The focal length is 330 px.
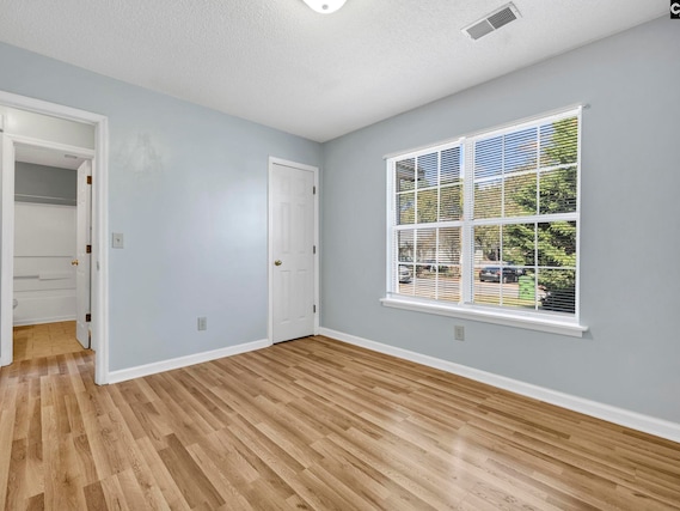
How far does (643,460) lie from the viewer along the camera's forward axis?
189 centimetres

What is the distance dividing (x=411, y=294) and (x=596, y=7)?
2.56 m

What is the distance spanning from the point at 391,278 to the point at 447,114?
5.75 ft

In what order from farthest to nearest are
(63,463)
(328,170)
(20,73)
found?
(328,170), (20,73), (63,463)

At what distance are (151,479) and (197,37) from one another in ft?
8.86

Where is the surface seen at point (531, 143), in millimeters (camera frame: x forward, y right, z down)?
(2704, 1528, -902)

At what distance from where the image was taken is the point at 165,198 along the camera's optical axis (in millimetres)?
3044

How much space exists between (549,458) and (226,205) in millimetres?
3348

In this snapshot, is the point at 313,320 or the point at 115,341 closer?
the point at 115,341

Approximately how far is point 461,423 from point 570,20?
2.69 metres

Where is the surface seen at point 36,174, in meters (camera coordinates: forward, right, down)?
(4.89, -4.78, -1.28)

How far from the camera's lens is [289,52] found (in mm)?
2396

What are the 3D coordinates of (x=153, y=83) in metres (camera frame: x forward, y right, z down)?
(2.82, -1.66, -1.53)

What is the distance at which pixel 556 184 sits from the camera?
8.46 feet

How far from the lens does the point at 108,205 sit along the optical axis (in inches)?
106

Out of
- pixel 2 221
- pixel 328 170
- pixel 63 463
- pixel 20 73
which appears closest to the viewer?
pixel 63 463

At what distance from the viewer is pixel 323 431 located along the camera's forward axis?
2075mm

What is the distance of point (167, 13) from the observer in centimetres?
198

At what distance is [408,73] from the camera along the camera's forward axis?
2.72 meters

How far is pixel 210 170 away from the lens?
11.0 feet

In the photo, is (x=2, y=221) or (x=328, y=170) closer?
(x=2, y=221)

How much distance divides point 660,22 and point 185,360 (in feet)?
14.6

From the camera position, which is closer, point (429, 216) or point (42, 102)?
point (42, 102)
